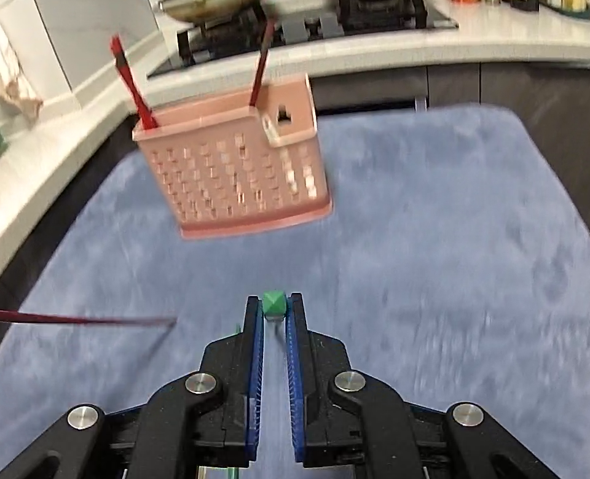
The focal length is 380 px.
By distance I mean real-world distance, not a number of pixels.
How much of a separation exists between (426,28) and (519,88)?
24.5cm

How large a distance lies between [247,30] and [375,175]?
2.340 ft

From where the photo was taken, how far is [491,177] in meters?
0.417

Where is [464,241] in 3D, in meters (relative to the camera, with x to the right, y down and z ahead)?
(0.172, 0.003, 0.360)

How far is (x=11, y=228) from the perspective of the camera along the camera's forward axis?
0.472m

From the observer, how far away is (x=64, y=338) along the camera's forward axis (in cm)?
37.2

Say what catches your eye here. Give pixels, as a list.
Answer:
- green chopstick (274,303)

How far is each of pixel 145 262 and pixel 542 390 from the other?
43.5 cm

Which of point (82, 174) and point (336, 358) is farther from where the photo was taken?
point (82, 174)

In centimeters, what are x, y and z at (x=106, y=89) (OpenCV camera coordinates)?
(-50.6, -39.8, 87.8)

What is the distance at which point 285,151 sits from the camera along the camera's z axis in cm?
37.2

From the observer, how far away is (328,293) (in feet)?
1.160

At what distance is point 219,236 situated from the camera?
17.40 inches

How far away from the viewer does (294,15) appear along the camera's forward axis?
1.034m

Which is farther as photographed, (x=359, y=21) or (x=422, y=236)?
(x=359, y=21)

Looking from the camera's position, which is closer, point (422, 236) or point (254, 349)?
point (254, 349)

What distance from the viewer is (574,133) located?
73.3 centimetres

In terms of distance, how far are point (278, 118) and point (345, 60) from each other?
37.7 centimetres
